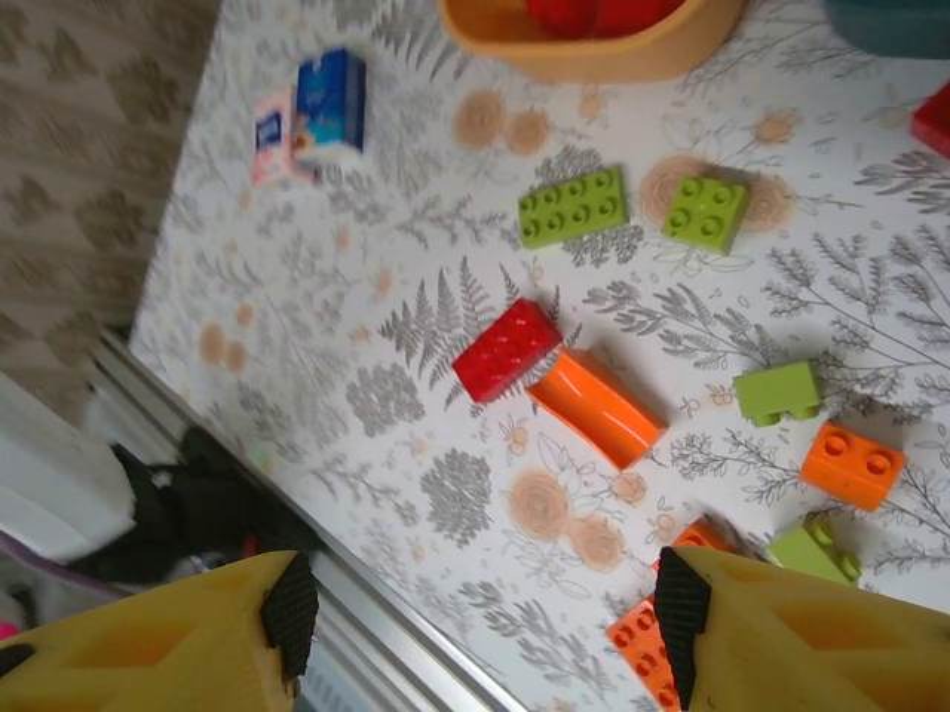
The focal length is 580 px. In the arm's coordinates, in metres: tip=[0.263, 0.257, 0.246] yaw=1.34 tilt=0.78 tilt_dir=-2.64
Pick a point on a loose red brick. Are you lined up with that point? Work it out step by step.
Loose red brick: pixel (505, 352)
Spot straight below the gripper: (739, 465)
Gap right in the picture ≈ -0.121 m
Gap up in the picture ≈ 0.063 m
Picture right, in the arm's axes = (cos(yaw), sin(yaw)) = (cos(1.34), sin(1.34)) = (0.229, 0.973)
Picture up, in the arm's axes = (-sin(yaw), cos(yaw)) = (-0.973, 0.229)
Move = gap right × picture right + gap up × picture up = -0.121 × (0.229, 0.973) + 0.063 × (-0.973, 0.229) = (-0.089, -0.103) m
Target = tip + move = (0.263, 0.257) + (-0.089, -0.103) = (0.174, 0.154) m
Distance to move = √((-0.089)² + (-0.103)²) = 0.136 m
Lined up (within 0.02 m)? 0.136 ≥ 0.02, so no
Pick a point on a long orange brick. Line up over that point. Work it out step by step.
Long orange brick: pixel (594, 408)
Spot straight below the gripper: (739, 465)
Gap right in the picture ≈ -0.067 m
Gap up in the picture ≈ 0.030 m
Picture right, in the arm's axes = (cos(yaw), sin(yaw)) = (cos(1.34), sin(1.34)) = (0.229, 0.973)
Picture up, in the arm's axes = (-sin(yaw), cos(yaw)) = (-0.973, 0.229)
Move = gap right × picture right + gap up × picture up = -0.067 × (0.229, 0.973) + 0.030 × (-0.973, 0.229) = (-0.045, -0.058) m
Target = tip + move = (0.263, 0.257) + (-0.045, -0.058) = (0.218, 0.199) m
Distance to move = √((-0.045)² + (-0.058)²) = 0.073 m
Lined up before the move (within 0.02 m)? 0.073 ≥ 0.02, so no
